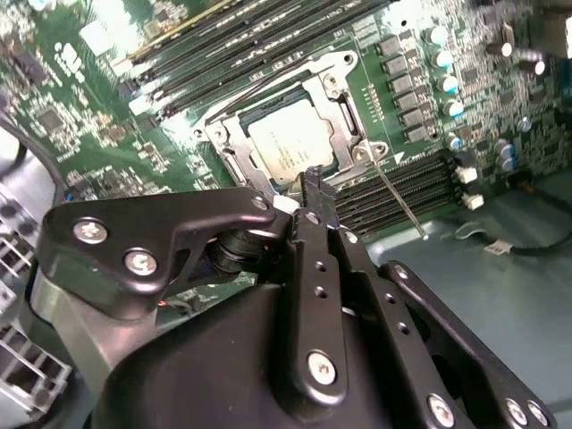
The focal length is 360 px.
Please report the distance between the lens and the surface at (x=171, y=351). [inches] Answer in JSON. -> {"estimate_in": 2.4}
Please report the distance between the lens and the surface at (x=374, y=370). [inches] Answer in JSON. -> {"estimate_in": 3.1}
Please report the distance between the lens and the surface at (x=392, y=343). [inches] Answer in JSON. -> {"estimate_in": 3.1}
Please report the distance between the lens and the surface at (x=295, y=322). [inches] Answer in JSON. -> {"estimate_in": 2.9}
